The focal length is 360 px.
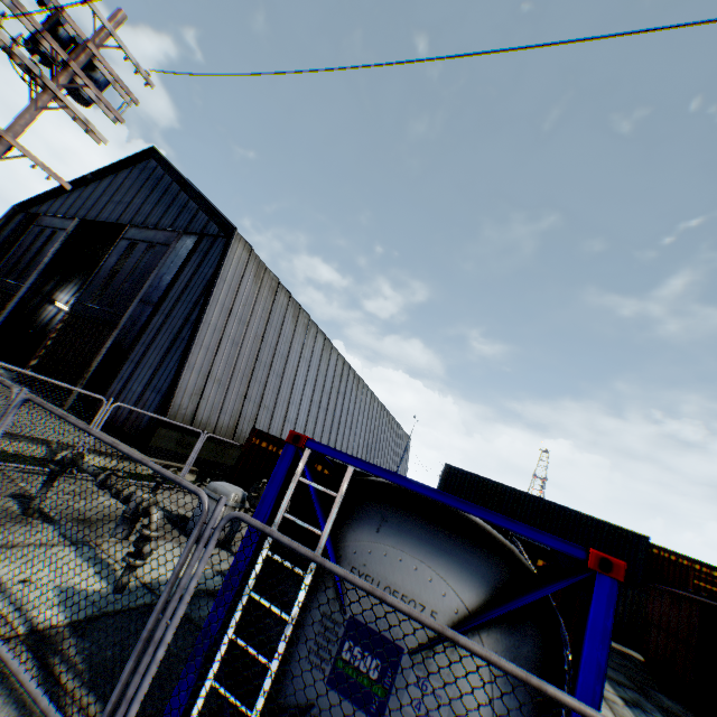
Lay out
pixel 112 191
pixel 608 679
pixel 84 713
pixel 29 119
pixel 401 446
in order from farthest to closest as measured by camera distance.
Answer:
1. pixel 401 446
2. pixel 112 191
3. pixel 608 679
4. pixel 29 119
5. pixel 84 713

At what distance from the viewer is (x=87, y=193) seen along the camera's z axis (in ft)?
83.2

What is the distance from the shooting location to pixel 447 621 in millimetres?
2756

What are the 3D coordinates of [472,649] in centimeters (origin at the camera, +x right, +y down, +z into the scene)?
(73, 187, 231)

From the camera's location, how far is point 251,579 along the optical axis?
325 centimetres

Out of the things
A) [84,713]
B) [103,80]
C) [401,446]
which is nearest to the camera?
[84,713]

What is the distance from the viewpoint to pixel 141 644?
2982mm

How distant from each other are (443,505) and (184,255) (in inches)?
771

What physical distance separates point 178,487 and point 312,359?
13.5m

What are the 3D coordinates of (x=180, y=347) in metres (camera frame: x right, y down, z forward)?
(-7.96, -0.48, 16.08)

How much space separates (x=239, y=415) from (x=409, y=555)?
16.8 m

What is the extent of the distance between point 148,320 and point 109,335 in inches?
92.4

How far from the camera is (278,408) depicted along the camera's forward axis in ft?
71.8

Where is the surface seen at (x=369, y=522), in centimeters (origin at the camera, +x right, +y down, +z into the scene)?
(10, 151, 330)

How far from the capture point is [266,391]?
20.6 m

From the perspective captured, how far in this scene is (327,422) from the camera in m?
28.6

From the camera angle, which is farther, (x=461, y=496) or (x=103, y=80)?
(x=461, y=496)

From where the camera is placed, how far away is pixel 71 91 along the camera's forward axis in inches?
309

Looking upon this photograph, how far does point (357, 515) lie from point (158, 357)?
1584 cm

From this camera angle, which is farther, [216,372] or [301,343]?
[301,343]

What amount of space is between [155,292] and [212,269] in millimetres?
3384

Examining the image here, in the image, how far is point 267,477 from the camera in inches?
541

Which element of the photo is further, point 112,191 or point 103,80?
point 112,191
